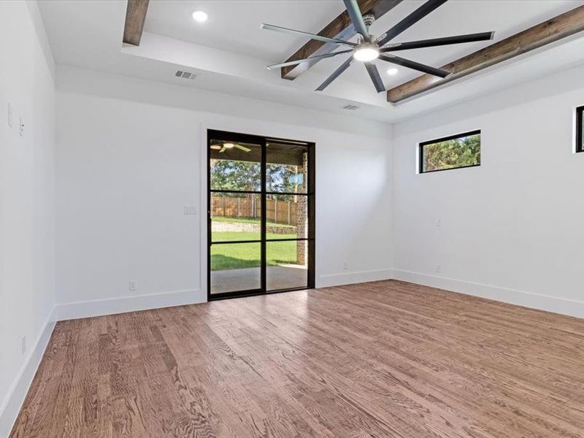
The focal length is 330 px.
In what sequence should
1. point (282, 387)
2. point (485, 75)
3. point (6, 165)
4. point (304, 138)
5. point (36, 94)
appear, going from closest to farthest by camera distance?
1. point (6, 165)
2. point (282, 387)
3. point (36, 94)
4. point (485, 75)
5. point (304, 138)

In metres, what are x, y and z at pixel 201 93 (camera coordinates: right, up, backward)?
(-1.33, 1.82, -4.77)

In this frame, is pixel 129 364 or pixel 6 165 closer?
pixel 6 165

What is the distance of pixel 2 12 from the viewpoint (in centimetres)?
189

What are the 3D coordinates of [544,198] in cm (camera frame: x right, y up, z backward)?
(340, 28, -458)

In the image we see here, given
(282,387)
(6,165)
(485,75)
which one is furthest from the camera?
(485,75)

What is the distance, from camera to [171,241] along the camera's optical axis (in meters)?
4.55

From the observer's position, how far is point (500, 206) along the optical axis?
506 centimetres

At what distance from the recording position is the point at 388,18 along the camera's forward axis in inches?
138

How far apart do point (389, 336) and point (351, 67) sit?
11.9ft

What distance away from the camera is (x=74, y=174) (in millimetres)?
3960

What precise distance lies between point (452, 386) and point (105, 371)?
2.64m

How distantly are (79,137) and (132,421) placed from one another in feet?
11.2

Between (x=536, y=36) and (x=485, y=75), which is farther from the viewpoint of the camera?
(x=485, y=75)

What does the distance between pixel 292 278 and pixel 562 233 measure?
12.7 feet

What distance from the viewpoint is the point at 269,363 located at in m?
2.78

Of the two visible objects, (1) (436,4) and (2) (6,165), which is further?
(1) (436,4)

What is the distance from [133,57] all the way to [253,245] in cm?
302

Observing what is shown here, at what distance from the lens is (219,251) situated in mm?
4997

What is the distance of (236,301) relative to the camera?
4804 mm

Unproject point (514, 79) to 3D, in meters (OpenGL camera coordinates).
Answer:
(3.05, 1.92, -4.66)

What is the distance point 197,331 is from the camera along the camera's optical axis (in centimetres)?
351

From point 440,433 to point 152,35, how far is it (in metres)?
4.56
